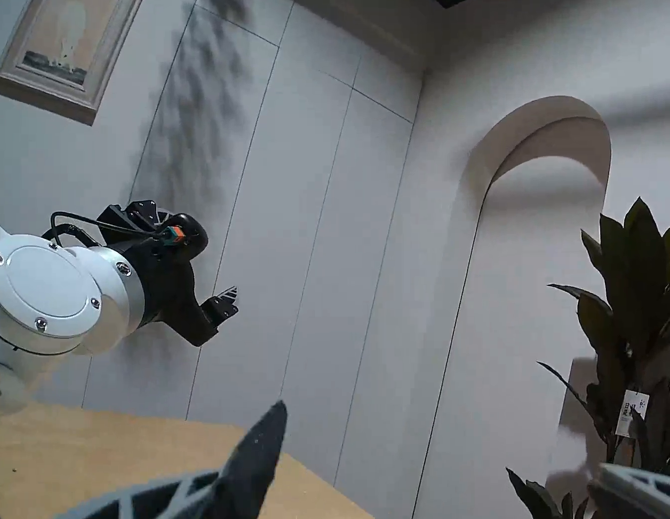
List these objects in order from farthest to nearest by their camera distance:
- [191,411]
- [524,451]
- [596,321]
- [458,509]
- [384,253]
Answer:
[384,253] → [191,411] → [458,509] → [524,451] → [596,321]

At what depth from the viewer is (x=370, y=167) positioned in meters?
2.56

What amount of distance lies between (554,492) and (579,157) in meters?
1.38

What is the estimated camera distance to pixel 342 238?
2.47 m

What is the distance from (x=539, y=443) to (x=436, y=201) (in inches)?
49.40

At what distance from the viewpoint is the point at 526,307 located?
1.95 meters

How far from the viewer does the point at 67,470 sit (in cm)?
65.1

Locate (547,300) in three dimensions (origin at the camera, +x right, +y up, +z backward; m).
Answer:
(0.855, -0.150, -1.873)

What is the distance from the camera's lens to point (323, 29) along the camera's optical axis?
2.44m

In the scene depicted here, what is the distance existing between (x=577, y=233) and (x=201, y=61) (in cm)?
171.0

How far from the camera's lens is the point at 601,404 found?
125.9cm

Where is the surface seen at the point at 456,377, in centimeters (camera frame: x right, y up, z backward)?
(54.8, -54.1, -217.7)

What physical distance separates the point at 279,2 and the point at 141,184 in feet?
3.49

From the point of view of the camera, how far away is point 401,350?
2.29m

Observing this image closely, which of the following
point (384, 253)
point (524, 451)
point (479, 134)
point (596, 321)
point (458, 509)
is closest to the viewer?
point (596, 321)

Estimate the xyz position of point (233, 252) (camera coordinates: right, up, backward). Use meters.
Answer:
(-0.444, 0.036, -2.193)

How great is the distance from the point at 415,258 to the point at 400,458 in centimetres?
96.8

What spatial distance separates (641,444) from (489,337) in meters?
1.01

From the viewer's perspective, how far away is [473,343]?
84.86 inches

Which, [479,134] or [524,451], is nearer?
[524,451]

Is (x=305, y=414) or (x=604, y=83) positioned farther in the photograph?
(x=305, y=414)

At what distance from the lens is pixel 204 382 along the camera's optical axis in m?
2.12

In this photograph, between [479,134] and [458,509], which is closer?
[458,509]
